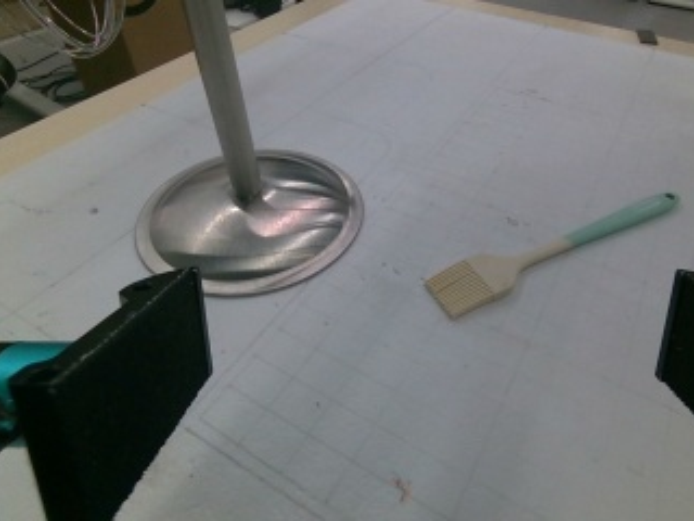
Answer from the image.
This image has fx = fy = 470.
Prompt: How far is the surface at (x=37, y=250) from where the picture was taken? Give it in cm. Reply in plain English.
Response: It's about 31 cm away.

Prompt: Checking: how far is the surface at (x=495, y=168) from my camera right now? Give it in cm. Reply in plain English.
Response: Somewhere near 35 cm.

Prompt: please estimate depth for the surface at (x=365, y=261)
Give it in cm. Reply in plain English.
Response: I'd estimate 29 cm.

Prompt: Which is nearest the camera out of the surface at (x=291, y=96) and the surface at (x=83, y=161)? Reply in plain English.
Response: The surface at (x=83, y=161) is closer to the camera.

